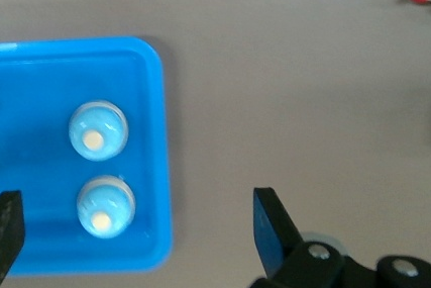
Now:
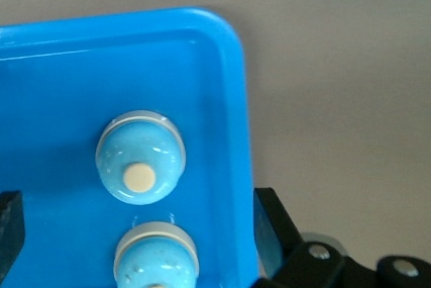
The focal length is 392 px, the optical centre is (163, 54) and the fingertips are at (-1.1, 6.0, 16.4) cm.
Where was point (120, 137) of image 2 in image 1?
[84, 116]
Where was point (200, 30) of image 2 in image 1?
[135, 51]
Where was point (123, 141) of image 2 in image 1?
[86, 118]
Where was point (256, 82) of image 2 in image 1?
[176, 86]
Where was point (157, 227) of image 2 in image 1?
[108, 179]
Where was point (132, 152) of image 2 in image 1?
[90, 125]
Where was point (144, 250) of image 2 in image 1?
[97, 192]
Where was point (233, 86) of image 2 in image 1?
[154, 87]
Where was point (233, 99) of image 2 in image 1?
[155, 96]
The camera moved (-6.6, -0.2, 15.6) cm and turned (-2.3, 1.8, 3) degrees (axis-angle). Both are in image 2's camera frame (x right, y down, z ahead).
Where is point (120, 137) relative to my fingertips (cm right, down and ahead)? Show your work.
Same point in image 1: (84, 116)
Lens distortion: small
Without the rotation = (84, 116) rotated by (2.3, -1.8, -3) degrees = (75, 105)
Disparity in x = 75 − 120 = -45 px
Pixels from centre = 75 − 163 = -88 px
Depth = (focal length × move right − pixels from centre × move ahead) / disparity = (392 × (-6.6) − (-88) × 15.6) / (-45) = (-2587.2 − (-1372.8)) / (-45) = -1214.4 / (-45) = 27.0 cm
Right of the camera = (x − centre x) × depth / focal length = (120 − 163) × 27.0 / 392 = -3.0 cm
Down from the camera = (y − centre y) × depth / focal length = (137 − 54) × 27.0 / 392 = 5.7 cm
Offset = (right, down, depth) − fingertips = (-3.0, 5.7, 27.0) − (-1.1, 6.0, 16.4) = (-1.9, -0.3, 10.6) cm
Would the fingertips close on that exact spot? no
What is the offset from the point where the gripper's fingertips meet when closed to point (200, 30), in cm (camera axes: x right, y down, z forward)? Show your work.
Same point in image 1: (135, 51)
Lens distortion: small
Without the rotation = (135, 51) rotated by (2.3, -1.8, -3) degrees = (122, 37)
Disparity in x = 122 − 200 = -78 px
Pixels from centre = 122 − 163 = -41 px
Depth = (focal length × move right − pixels from centre × move ahead) / disparity = (392 × (-6.6) − (-41) × 15.6) / (-78) = (-2587.2 − (-639.6)) / (-78) = -1947.6 / (-78) = 25.0 cm
Right of the camera = (x − centre x) × depth / focal length = (200 − 163) × 25.0 / 392 = 2.4 cm
Down from the camera = (y − centre y) × depth / focal length = (30 − 54) × 25.0 / 392 = -1.5 cm
Offset = (right, down, depth) − fingertips = (2.4, -1.5, 25.0) − (-1.1, 6.0, 16.4) = (3.5, -7.5, 8.6) cm
Would the fingertips close on that exact spot? no
